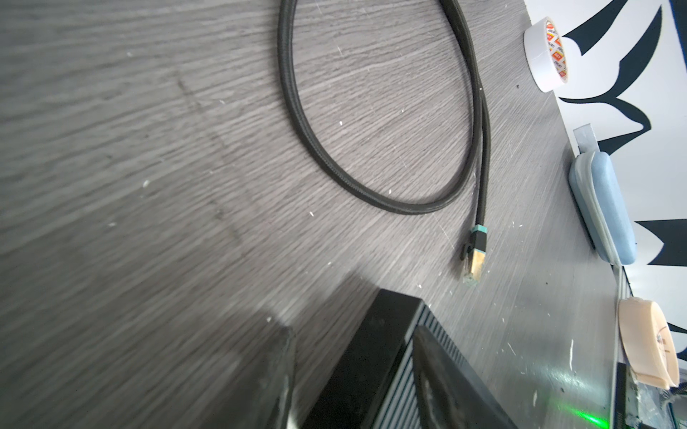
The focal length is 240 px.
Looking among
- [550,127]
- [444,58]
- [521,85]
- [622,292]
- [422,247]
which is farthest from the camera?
[622,292]

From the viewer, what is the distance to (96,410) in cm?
6.7

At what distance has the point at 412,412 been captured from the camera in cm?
9.5

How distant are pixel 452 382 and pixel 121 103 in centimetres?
12.9

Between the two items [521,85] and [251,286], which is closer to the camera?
[251,286]

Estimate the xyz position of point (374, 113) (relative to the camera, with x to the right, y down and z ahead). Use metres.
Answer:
(0.014, -0.052, 0.146)

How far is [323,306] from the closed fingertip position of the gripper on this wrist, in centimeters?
2.1

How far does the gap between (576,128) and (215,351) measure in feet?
1.776

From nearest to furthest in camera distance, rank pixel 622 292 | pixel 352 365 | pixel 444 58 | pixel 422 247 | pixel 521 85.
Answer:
pixel 352 365 → pixel 422 247 → pixel 444 58 → pixel 521 85 → pixel 622 292

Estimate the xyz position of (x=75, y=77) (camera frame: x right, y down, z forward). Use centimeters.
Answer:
(-8.4, -3.6, 7.3)

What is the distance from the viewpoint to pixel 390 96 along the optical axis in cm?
15.7

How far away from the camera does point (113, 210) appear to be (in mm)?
74

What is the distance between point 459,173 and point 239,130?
16.2cm

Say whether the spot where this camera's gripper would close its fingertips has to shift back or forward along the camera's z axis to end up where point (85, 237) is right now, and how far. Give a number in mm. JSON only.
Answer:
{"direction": "back", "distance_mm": 24}

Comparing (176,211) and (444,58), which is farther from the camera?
(444,58)

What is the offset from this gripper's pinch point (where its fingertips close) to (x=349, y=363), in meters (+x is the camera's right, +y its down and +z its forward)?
(0.000, 0.015, 0.012)

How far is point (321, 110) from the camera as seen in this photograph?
12.4 centimetres

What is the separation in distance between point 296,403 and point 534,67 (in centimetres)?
44.1

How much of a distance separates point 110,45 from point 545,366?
36.8 cm

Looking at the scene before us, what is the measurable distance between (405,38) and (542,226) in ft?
0.830

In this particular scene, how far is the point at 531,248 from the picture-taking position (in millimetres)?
254

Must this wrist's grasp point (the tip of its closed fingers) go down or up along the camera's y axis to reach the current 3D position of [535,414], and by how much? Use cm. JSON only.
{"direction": "down", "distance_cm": 12.3}

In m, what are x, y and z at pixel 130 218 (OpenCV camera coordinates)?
(-0.070, 0.004, 0.076)

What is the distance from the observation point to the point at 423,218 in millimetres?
159

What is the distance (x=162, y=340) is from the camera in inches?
3.01

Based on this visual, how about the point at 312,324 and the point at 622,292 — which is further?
the point at 622,292

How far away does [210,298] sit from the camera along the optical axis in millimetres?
85
